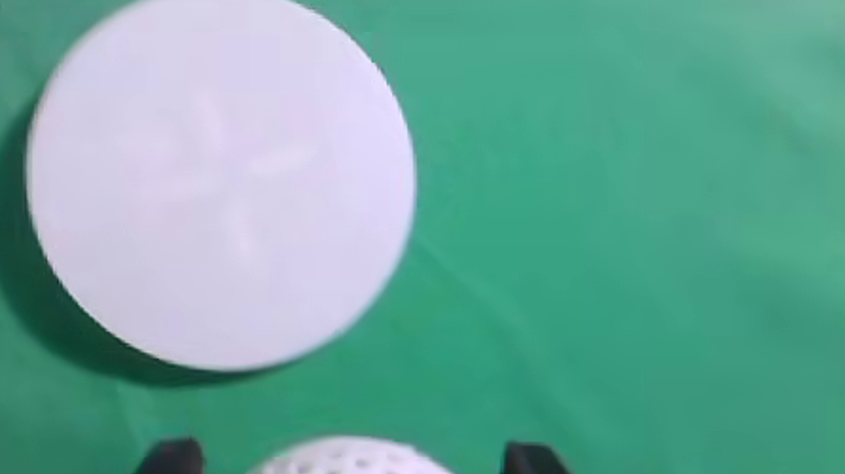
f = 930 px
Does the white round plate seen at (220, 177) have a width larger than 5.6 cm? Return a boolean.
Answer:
true
